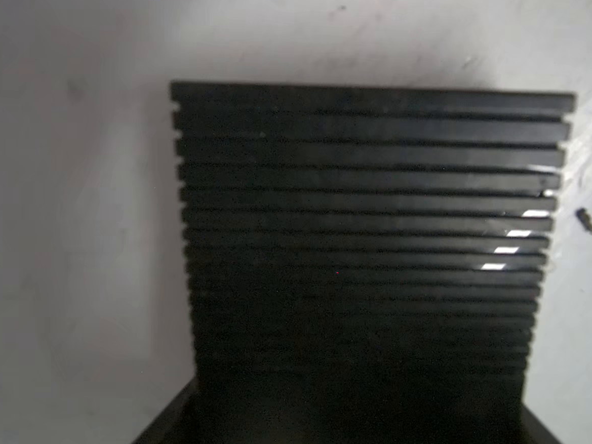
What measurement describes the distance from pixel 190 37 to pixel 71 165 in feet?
0.140

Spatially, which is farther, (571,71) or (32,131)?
(32,131)

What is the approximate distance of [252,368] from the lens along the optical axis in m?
0.072

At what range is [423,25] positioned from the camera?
7.1 centimetres

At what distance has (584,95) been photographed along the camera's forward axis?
7.0cm

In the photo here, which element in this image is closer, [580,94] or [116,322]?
[580,94]

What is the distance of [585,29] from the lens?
0.066 m

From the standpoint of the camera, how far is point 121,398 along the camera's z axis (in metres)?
0.110

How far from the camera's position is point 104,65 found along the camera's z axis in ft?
0.275

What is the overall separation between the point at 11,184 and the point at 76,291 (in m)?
0.030

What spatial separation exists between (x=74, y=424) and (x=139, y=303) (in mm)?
43

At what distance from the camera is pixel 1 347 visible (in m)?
0.109

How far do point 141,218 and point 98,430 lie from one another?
2.51 inches

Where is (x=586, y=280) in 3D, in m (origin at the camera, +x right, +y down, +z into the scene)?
(0.077, 0.015, 0.082)

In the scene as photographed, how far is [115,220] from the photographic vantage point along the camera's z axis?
0.310ft

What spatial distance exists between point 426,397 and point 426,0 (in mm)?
79

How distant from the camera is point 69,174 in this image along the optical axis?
92 millimetres

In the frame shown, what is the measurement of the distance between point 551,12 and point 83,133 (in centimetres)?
11.3

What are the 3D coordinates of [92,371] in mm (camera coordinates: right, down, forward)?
(-56, 38, 108)

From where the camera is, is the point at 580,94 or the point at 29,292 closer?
the point at 580,94

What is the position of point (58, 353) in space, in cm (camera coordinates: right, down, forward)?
(-6.5, 3.3, 10.8)
